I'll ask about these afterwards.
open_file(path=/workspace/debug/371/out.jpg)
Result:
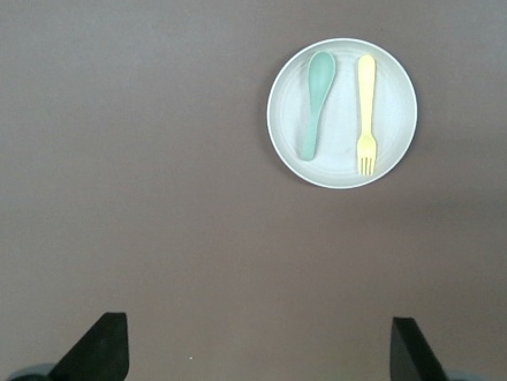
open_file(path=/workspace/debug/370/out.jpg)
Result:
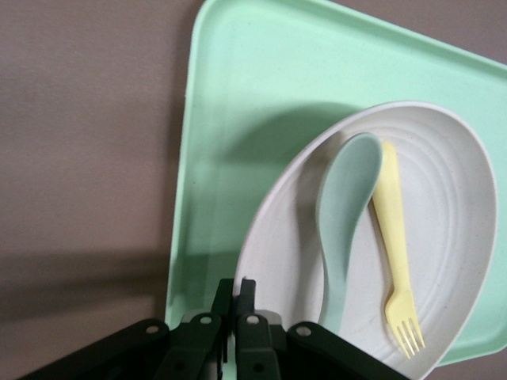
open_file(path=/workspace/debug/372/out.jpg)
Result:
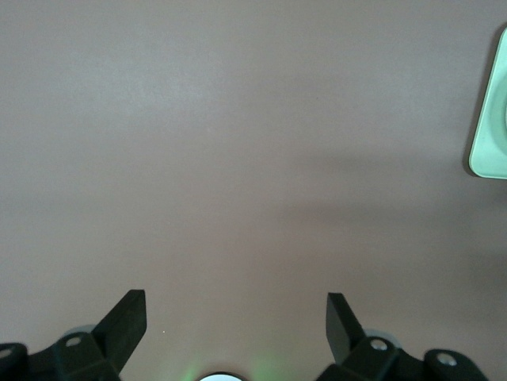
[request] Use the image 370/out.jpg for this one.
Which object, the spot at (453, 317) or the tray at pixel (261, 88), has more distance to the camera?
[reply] spot at (453, 317)
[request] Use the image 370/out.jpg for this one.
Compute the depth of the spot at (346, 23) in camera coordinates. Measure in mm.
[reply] 175
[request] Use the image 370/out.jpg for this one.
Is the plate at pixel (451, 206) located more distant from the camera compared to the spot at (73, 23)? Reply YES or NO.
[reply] YES
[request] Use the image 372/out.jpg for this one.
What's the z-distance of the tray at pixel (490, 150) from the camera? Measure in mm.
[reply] 551
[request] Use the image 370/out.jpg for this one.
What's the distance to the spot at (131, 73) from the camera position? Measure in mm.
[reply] 147
